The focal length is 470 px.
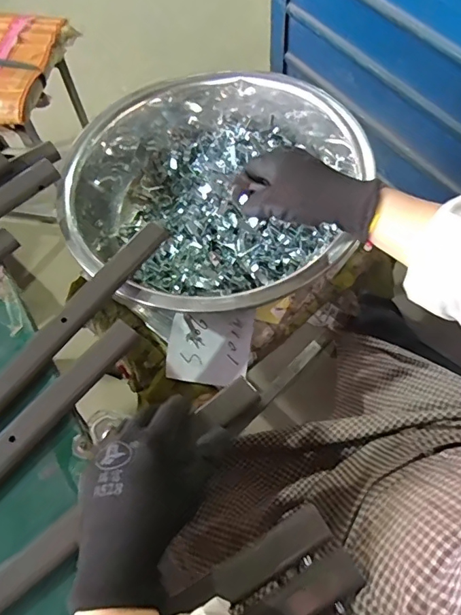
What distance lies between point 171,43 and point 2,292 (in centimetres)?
180.3

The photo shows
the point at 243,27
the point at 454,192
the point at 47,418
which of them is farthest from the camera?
the point at 243,27

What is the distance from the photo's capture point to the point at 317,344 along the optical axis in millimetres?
983

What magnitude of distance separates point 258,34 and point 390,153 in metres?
0.689

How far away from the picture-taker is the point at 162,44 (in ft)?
6.498

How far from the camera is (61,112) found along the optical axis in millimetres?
1534

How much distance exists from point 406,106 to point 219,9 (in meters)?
1.073

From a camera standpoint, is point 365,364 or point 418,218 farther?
point 365,364

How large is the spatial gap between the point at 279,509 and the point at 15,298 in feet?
1.249

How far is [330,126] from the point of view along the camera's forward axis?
0.621 meters

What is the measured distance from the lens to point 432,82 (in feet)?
3.060

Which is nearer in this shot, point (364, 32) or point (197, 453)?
point (197, 453)

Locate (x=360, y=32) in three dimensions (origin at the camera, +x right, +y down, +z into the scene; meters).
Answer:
(0.280, -0.589, 1.003)

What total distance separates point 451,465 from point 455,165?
814 millimetres

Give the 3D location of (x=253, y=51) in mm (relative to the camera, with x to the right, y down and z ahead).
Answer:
(76, -834, 1521)

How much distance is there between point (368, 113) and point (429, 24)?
11.16 inches

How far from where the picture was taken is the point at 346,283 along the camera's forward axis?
2.127 feet

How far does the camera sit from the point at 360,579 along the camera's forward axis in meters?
0.347

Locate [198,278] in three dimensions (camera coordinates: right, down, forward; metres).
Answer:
(-0.039, -0.035, 0.570)

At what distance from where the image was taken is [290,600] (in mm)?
338

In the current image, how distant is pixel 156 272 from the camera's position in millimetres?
600

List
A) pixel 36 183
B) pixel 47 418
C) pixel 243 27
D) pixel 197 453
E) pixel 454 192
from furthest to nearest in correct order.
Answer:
pixel 243 27
pixel 454 192
pixel 36 183
pixel 47 418
pixel 197 453

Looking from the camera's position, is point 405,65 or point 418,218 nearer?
point 418,218
